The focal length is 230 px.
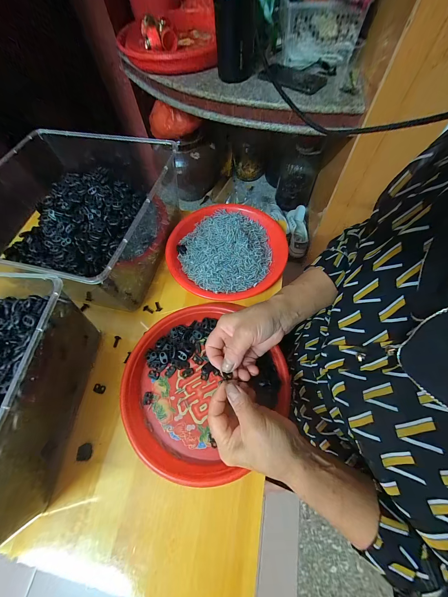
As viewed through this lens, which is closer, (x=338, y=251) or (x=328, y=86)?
(x=338, y=251)

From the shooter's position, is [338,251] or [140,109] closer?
[338,251]

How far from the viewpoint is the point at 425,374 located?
0.172 m

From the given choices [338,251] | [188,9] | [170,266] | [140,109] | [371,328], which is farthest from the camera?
[140,109]

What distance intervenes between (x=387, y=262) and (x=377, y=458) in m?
0.174

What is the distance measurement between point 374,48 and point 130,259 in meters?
0.816

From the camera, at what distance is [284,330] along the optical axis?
301 millimetres

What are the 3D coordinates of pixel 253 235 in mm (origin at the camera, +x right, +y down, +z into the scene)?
(59, -126, 460)

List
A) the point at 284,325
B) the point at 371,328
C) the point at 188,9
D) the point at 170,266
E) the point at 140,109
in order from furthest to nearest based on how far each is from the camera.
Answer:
1. the point at 140,109
2. the point at 188,9
3. the point at 170,266
4. the point at 284,325
5. the point at 371,328

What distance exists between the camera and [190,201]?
1.201 m

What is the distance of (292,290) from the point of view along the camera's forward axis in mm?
320

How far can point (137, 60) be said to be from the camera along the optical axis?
0.633 m

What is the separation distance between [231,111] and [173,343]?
633 mm

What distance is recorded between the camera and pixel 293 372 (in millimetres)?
368

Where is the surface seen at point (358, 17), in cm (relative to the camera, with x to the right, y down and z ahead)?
(33.4, -69.7, 56.7)

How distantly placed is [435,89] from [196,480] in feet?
2.718

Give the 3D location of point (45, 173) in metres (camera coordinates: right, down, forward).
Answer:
(-0.408, -0.286, 0.524)

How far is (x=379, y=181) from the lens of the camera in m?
0.667

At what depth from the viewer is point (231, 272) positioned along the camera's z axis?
1.346ft

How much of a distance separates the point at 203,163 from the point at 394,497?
1163 millimetres

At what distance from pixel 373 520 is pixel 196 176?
120.8 centimetres

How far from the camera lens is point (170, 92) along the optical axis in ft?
2.203
